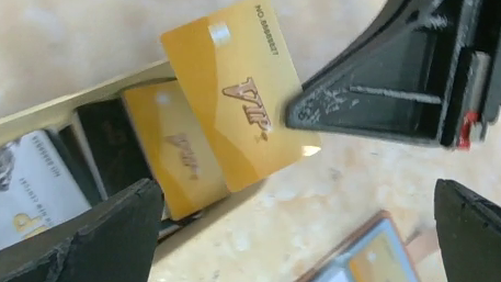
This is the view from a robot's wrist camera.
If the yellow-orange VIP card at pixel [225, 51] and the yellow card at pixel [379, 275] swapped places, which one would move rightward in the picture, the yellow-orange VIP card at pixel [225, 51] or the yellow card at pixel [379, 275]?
The yellow-orange VIP card
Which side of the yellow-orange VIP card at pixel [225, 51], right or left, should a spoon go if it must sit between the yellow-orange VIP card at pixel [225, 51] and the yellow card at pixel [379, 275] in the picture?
Right
